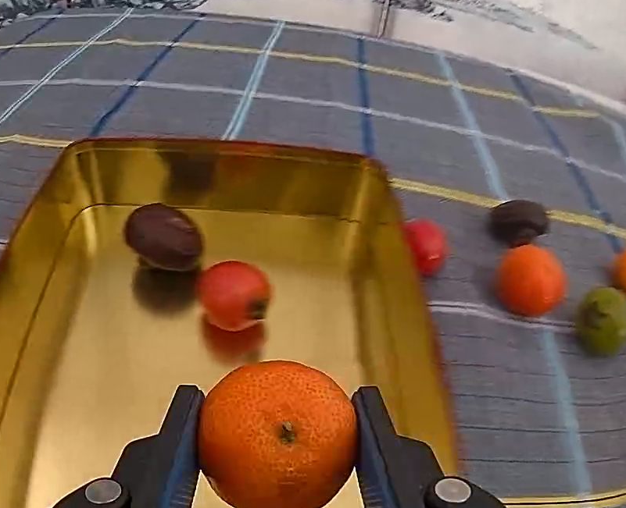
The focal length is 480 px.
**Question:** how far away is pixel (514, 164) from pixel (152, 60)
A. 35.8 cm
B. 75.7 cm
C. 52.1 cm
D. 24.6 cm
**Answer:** A. 35.8 cm

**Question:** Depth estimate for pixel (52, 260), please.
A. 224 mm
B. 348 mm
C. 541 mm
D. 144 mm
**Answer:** A. 224 mm

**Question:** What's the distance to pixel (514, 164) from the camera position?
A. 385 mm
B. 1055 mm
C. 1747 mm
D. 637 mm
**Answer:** A. 385 mm

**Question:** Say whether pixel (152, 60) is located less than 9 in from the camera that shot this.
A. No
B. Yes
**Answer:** A. No

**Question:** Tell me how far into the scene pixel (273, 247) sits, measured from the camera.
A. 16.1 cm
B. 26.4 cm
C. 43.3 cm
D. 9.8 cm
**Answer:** B. 26.4 cm

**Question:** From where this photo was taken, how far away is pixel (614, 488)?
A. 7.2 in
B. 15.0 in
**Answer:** A. 7.2 in

